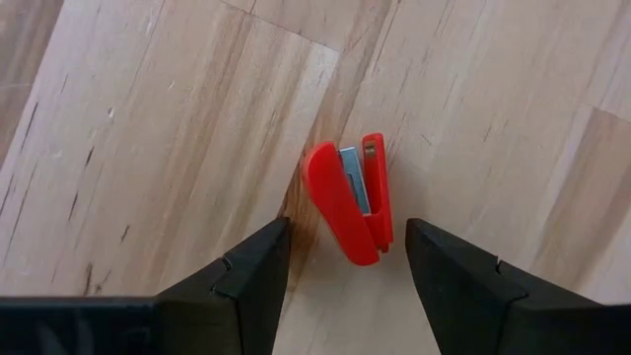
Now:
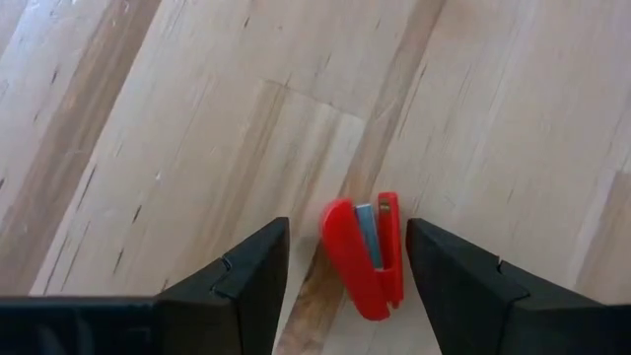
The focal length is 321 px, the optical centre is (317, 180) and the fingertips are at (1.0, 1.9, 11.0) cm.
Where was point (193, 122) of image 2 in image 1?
[148, 53]
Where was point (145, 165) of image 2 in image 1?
[95, 101]
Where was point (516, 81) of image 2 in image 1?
[499, 9]
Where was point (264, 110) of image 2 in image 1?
[227, 40]
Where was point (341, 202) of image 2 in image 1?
[323, 146]
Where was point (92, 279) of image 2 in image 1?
[45, 226]
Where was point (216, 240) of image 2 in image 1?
[180, 183]
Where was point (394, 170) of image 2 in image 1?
[369, 105]
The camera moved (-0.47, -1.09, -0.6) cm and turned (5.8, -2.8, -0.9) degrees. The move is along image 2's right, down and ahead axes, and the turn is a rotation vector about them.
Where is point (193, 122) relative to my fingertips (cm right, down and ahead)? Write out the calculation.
In image 1: (148, 53)
Lens distortion: small
With the camera's turn undone = (148, 53) rotated by (-5.8, 2.8, 0.9) degrees = (174, 89)
Parallax in y = 89 - 122 = -33 px
Pixels from centre = 89 - 180 = -91 px
Depth = (focal length * move down - pixels from centre * move ahead) / parallax = (321 * (-1.09) - (-91) * (-0.6)) / (-33) = (-349.89 - 54.6) / (-33) = -404.49 / (-33) = 12.3 cm
Right of the camera = (x - centre x) * depth / focal length = (193 - 317) * 12.3 / 321 = -4.8 cm
Down from the camera = (y - centre y) * depth / focal length = (122 - 180) * 12.3 / 321 = -2.2 cm
Offset = (right, down, depth) - fingertips = (-4.8, -2.2, 12.3) - (1.0, 1.9, 11.0) = (-5.8, -4.1, 1.3) cm
Would closing now pinch that exact spot? no
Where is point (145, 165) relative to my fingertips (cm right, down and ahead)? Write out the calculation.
In image 1: (95, 101)
Lens distortion: small
With the camera's turn undone = (95, 101) rotated by (-5.8, 2.8, 0.9) degrees = (122, 133)
Parallax in y = 133 - 165 = -32 px
Pixels from centre = 133 - 180 = -47 px
Depth = (focal length * move down - pixels from centre * move ahead) / parallax = (321 * (-1.09) - (-47) * (-0.6)) / (-32) = (-349.89 - 28.2) / (-32) = -378.09 / (-32) = 11.8 cm
Right of the camera = (x - centre x) * depth / focal length = (145 - 317) * 11.8 / 321 = -6.3 cm
Down from the camera = (y - centre y) * depth / focal length = (165 - 180) * 11.8 / 321 = -0.6 cm
Offset = (right, down, depth) - fingertips = (-6.3, -0.6, 11.8) - (1.0, 1.9, 11.0) = (-7.3, -2.5, 0.8) cm
Would closing now pinch that exact spot? no
